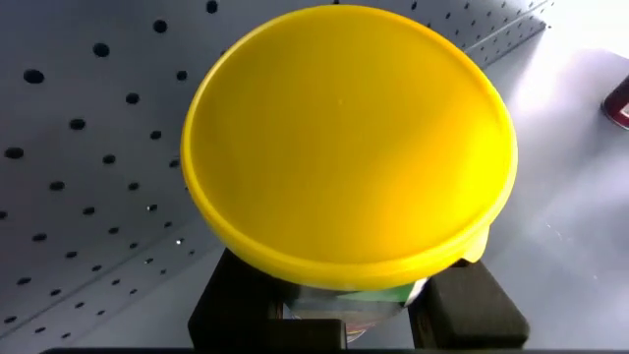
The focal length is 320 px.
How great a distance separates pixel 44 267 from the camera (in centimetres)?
20.4

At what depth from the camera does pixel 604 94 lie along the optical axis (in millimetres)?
371

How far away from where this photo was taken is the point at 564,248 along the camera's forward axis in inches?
10.56

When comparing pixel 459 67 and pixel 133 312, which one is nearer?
pixel 459 67

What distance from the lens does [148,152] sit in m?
0.20

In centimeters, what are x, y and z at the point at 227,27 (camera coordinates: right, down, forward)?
(-4.9, -8.5, 17.4)

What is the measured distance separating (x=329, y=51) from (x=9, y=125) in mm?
160

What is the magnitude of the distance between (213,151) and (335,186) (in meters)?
0.03

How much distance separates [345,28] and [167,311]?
259mm

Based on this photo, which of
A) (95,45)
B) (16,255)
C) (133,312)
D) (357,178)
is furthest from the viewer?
(133,312)

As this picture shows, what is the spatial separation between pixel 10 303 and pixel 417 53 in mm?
279

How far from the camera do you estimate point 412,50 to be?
73mm

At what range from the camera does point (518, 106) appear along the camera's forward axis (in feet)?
1.20

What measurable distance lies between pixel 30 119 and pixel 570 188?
0.41 meters

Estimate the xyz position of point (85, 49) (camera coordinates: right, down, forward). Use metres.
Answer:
(-0.104, -0.060, 0.143)

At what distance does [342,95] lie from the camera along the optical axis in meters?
0.07

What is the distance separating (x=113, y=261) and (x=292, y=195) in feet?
0.77

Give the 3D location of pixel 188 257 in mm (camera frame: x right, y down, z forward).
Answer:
(-111, 64, 275)

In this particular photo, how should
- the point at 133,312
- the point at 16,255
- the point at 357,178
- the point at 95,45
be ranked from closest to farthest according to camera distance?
the point at 357,178
the point at 95,45
the point at 16,255
the point at 133,312

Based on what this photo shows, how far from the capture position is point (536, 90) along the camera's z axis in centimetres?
38.0

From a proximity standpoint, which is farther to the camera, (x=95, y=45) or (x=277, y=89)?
(x=95, y=45)

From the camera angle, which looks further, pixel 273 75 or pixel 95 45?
pixel 95 45

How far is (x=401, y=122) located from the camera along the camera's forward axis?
2.64 inches
